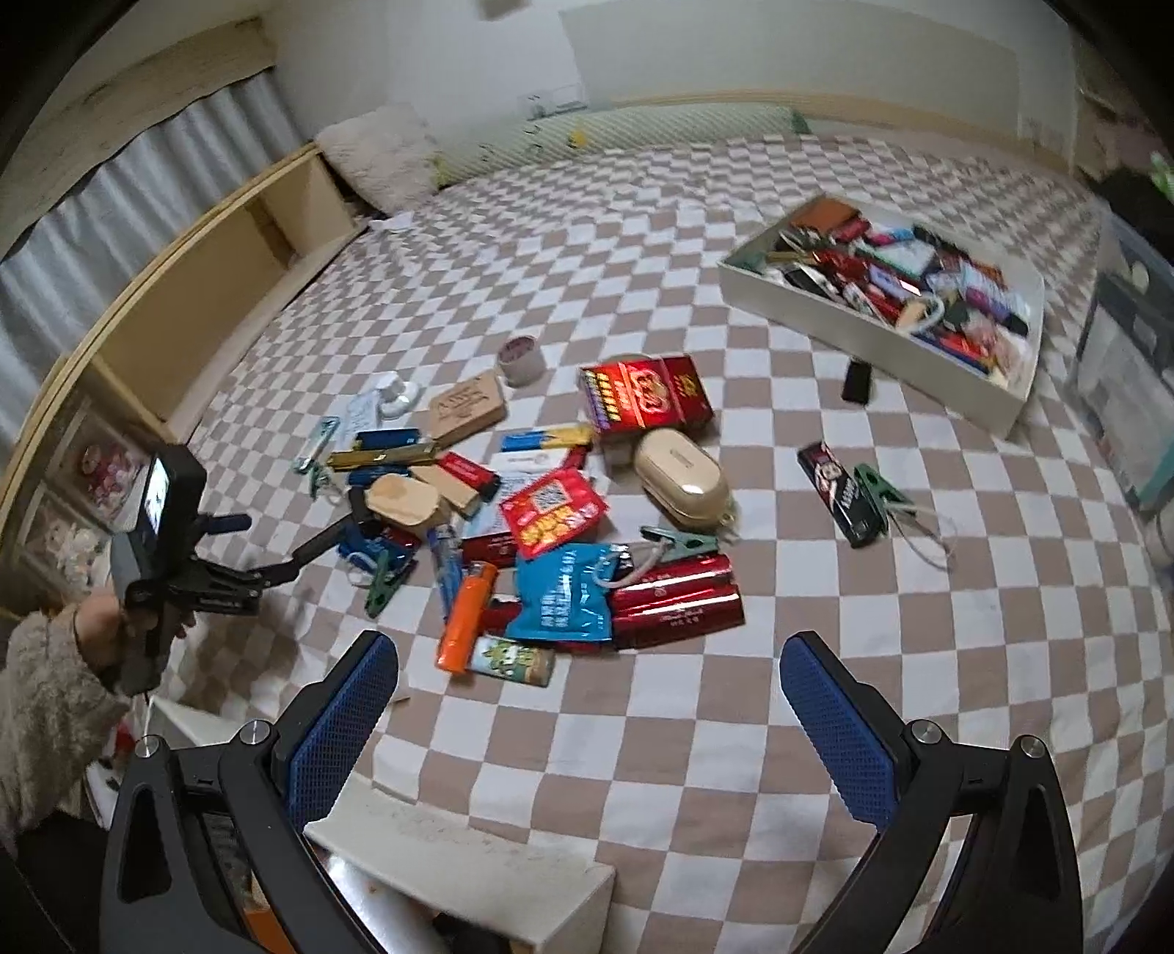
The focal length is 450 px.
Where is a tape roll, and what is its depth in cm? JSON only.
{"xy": [519, 359], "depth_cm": 40.5}
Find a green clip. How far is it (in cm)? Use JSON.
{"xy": [874, 485], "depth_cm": 25.9}
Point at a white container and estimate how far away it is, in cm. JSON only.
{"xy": [923, 369], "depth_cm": 28.0}
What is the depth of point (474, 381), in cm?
42.2
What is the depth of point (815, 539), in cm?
26.2
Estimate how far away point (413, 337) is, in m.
0.545
